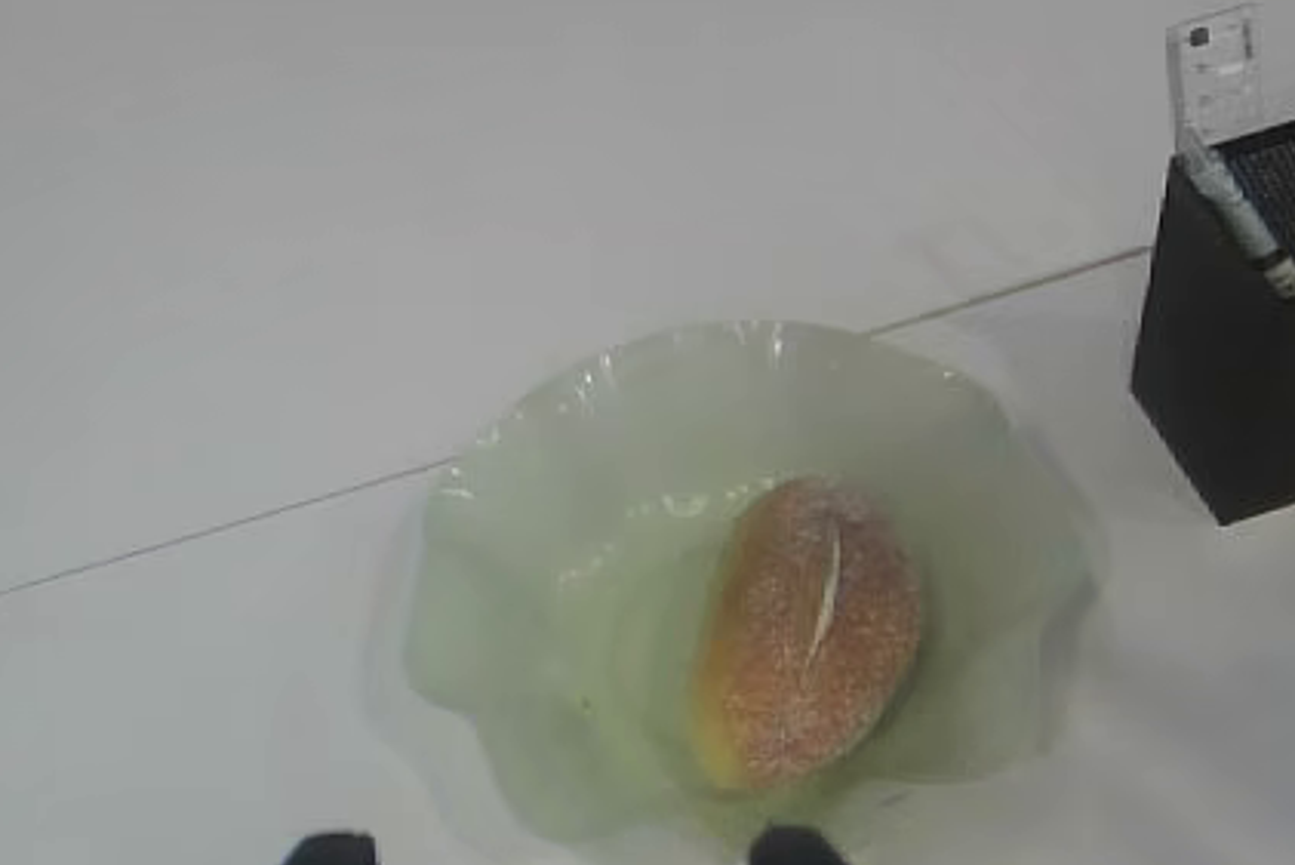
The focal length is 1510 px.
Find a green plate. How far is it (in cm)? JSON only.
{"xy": [576, 527], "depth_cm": 55.8}
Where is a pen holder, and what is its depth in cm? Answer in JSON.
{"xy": [1281, 404], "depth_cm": 47.9}
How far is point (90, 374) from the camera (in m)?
0.69
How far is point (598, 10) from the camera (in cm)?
78.5
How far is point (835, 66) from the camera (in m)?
0.72
